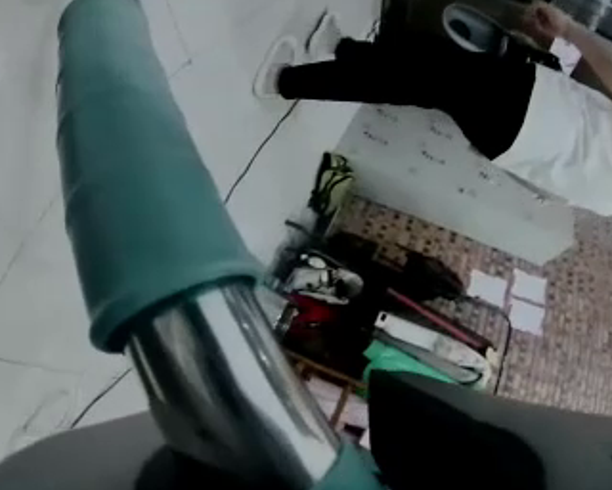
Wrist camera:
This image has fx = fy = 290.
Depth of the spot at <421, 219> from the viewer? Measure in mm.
2290 mm.
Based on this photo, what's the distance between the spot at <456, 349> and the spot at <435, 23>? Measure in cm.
233.8 cm.
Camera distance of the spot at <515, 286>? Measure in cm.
199.0 cm.
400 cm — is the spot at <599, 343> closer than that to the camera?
Yep.
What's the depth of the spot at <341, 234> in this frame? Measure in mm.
1991 mm.
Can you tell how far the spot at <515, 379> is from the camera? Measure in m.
1.722 m.
